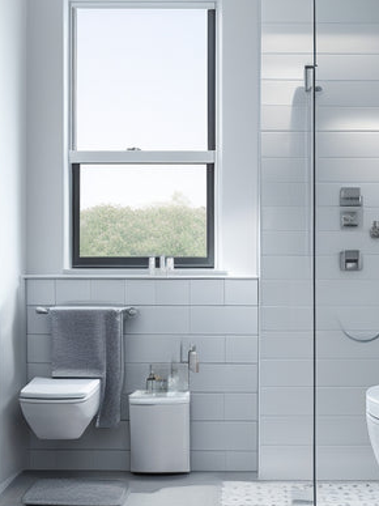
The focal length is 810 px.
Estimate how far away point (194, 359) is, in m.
4.102
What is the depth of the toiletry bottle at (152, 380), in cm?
413.3
